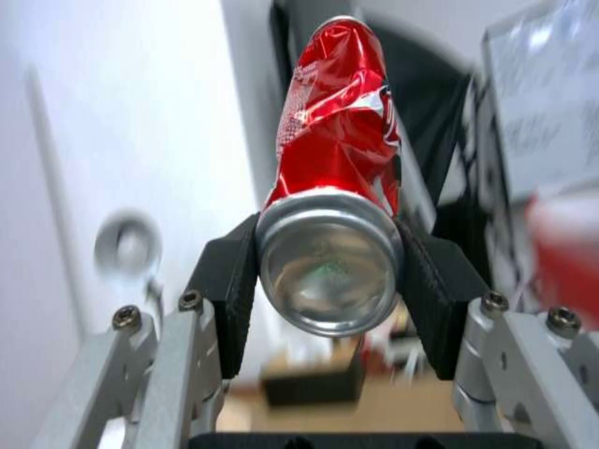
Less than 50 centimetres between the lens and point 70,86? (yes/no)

no

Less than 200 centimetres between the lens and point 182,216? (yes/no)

yes

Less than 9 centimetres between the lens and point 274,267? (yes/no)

no

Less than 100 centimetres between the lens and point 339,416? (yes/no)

yes

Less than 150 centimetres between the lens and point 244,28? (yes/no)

yes

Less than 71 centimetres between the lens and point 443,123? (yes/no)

no

